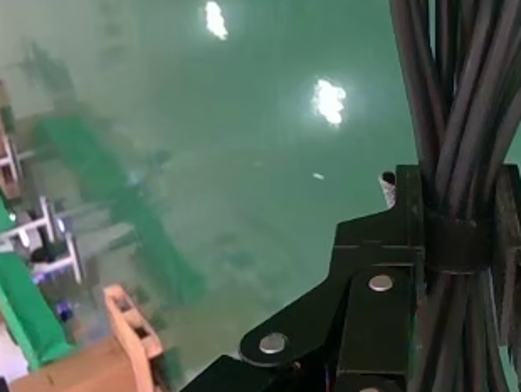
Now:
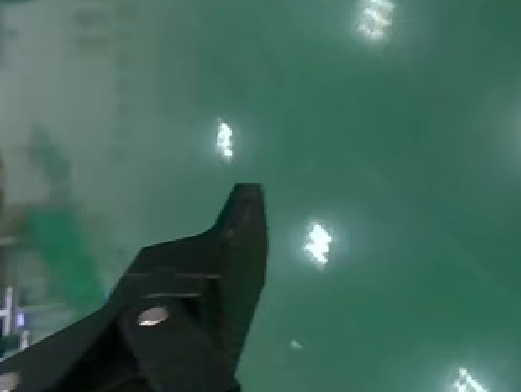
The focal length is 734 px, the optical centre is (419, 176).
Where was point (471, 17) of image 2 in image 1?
out of view
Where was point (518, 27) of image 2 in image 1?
out of view
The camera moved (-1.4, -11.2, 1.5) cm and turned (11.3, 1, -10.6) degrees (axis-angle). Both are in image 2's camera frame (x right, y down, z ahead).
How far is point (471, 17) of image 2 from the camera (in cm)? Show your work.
Match in image 1: out of view, so can't triangulate
Depth ≈ 51.0 cm
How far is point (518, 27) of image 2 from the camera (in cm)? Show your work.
Match in image 1: out of view, so can't triangulate
Depth ≈ 47.9 cm
